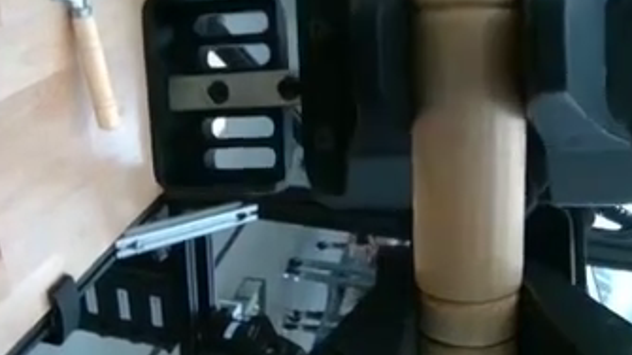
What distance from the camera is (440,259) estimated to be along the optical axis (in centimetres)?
8.8

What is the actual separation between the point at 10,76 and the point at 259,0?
333 mm

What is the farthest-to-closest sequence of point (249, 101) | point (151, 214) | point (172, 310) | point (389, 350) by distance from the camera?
point (172, 310), point (151, 214), point (249, 101), point (389, 350)

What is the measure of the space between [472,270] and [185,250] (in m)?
0.70

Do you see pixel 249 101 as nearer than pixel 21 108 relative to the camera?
Yes

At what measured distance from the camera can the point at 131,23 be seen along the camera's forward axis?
1.947 ft

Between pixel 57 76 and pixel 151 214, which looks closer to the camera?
pixel 57 76

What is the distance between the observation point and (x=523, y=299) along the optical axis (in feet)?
0.29

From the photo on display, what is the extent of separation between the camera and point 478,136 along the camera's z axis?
0.08 meters

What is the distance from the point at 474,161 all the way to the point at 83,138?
1.673 ft

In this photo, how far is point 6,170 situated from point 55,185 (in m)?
0.06

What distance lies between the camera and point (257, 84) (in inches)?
6.66

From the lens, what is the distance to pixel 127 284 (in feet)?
2.57

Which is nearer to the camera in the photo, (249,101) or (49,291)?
(249,101)

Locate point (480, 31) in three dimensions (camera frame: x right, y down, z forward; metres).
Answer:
(0.022, -0.019, 0.078)

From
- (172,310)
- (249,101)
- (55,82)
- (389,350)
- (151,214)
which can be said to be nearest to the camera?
(389,350)

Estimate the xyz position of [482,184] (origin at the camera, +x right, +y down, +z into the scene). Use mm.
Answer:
(23, 1, 83)

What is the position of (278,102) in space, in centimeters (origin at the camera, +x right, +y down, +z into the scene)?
(-1.0, -2.0, 16.9)

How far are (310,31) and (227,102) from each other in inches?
1.67

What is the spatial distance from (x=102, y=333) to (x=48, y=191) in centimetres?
37.1

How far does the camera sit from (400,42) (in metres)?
0.08

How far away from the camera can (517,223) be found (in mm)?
87

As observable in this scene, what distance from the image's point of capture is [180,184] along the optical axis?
173mm
